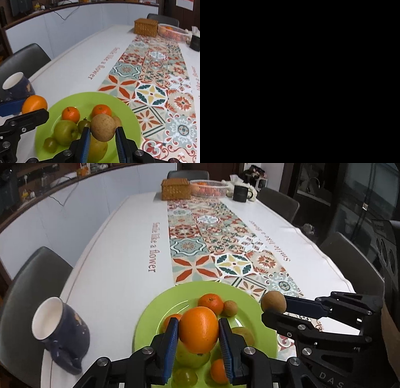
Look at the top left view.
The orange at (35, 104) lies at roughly 126 millimetres from the camera.
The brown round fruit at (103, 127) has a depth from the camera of 104 millimetres.
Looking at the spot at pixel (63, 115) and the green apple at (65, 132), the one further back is the spot at pixel (63, 115).
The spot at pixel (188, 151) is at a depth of 166 millimetres.
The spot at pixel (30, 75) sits 468 millimetres from the camera.
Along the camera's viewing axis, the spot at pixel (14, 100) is 123 millimetres out.
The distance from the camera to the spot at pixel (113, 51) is 538 millimetres.
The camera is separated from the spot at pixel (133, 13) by 1573 millimetres.
